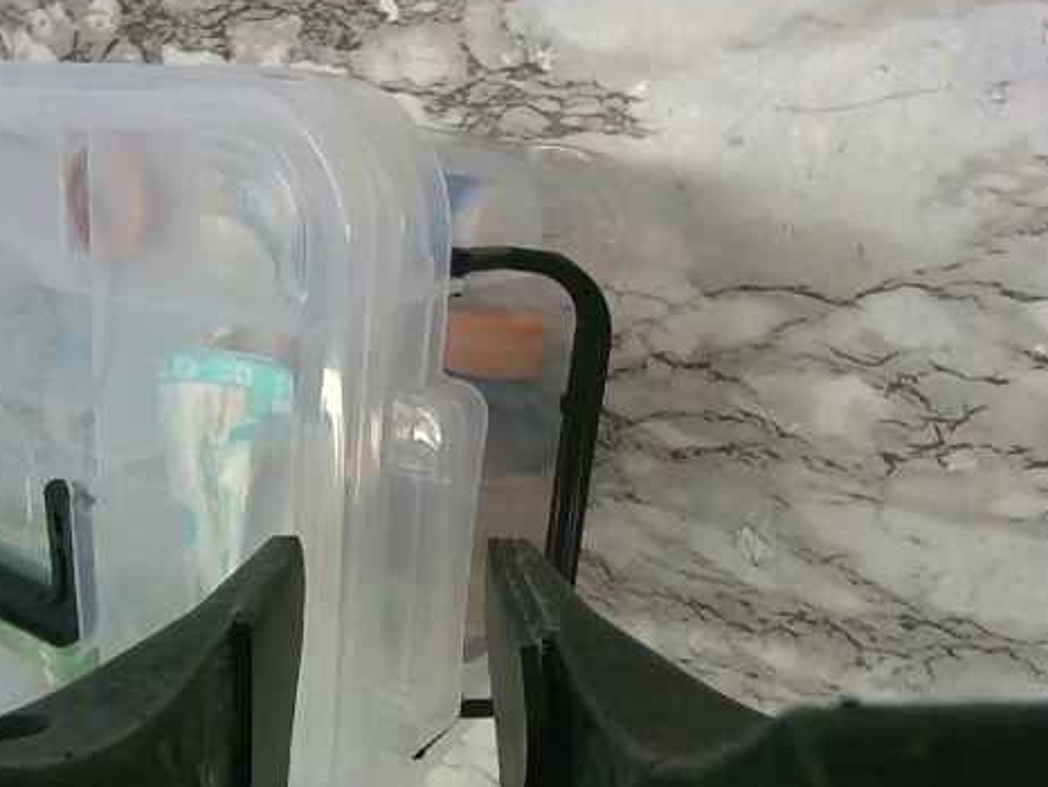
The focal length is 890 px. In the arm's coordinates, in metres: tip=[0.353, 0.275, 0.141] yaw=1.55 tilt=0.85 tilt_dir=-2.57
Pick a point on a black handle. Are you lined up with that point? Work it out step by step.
Black handle: pixel (25, 603)
Where the gripper would land if it went straight down: (418, 542)
Gap right in the image ≈ -0.095 m
Gap up in the image ≈ -0.027 m
Image right, in the arm's axes = (cos(yaw), sin(yaw)) = (cos(1.55), sin(1.55)) = (0.021, 1.000)
Image up, in the arm's axes = (-sin(yaw), cos(yaw)) = (-1.000, 0.021)
Move = gap right * image right + gap up * image up = -0.095 * (0.021, 1.000) + (-0.027) * (-1.000, 0.021) = (0.025, -0.096) m
Goal = tip + move = (0.353, 0.275) + (0.025, -0.096) = (0.378, 0.179) m
Length of the move = sqrt(0.025^2 + (-0.096)^2) = 0.099 m
Lined up (within 0.02 m)? 0.099 >= 0.02, so no
